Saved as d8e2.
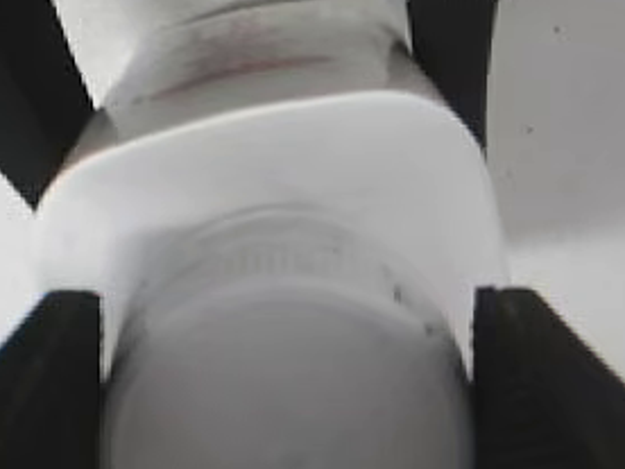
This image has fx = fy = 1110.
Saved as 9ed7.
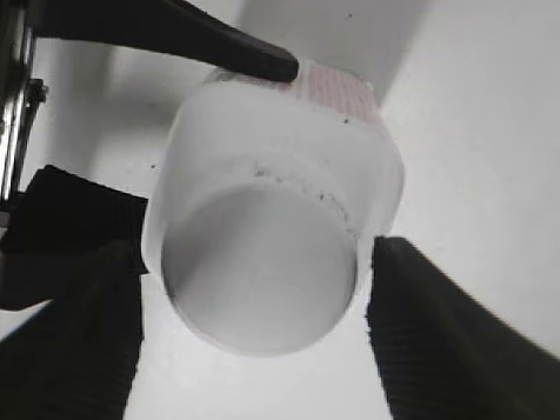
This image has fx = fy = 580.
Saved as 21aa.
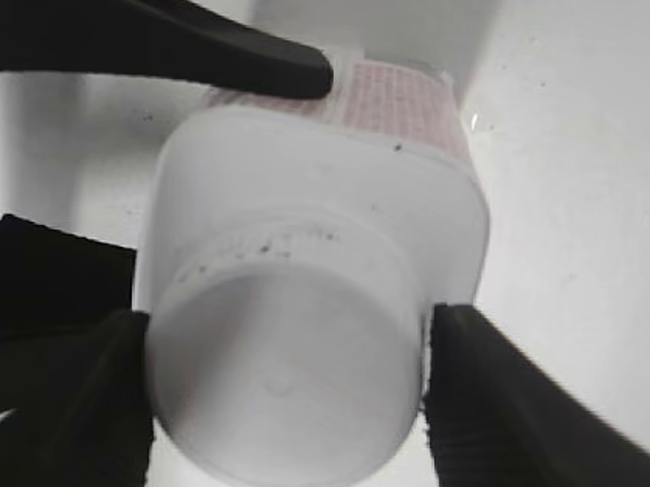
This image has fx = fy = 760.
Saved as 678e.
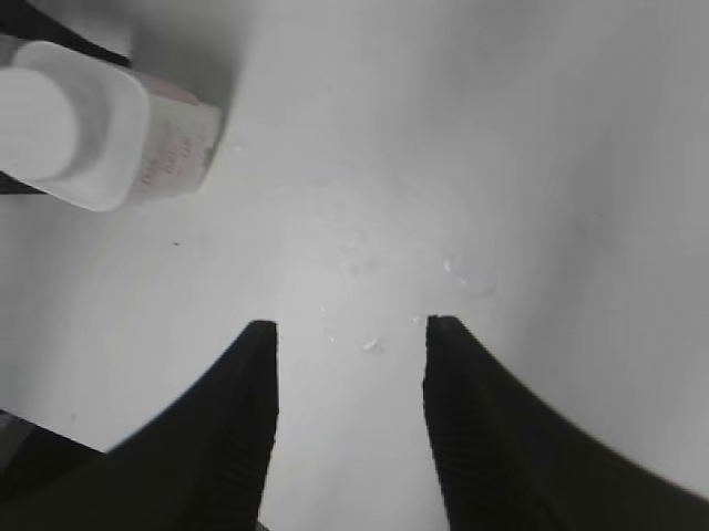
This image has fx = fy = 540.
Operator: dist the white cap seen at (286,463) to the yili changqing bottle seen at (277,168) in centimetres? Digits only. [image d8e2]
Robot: 3.4
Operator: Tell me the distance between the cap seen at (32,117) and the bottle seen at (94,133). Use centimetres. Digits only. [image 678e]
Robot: 2.1
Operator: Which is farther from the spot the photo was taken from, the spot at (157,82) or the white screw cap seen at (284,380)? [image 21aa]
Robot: spot at (157,82)
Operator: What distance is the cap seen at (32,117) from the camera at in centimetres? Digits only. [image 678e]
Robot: 19.1
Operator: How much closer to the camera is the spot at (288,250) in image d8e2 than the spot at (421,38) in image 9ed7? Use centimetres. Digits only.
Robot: 8.5
